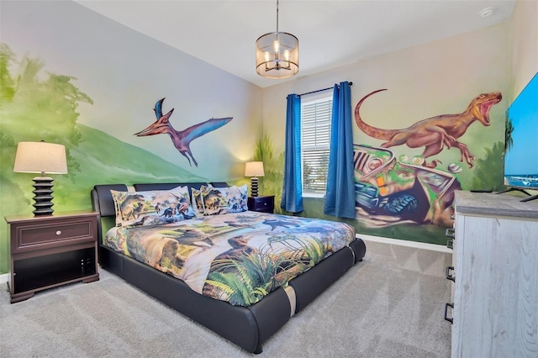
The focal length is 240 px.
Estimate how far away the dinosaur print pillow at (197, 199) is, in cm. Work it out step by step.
Opposite edges: (195, 188), (198, 214)
Actual size ~ 37.2 cm
Size in pixels = sqrt((198 - 195)**2 + (214 - 188)**2) = 26 px
Distance from the camera = focal length * actual size / size in pixels = 240 * 37.2 / 26 = 343.4 cm
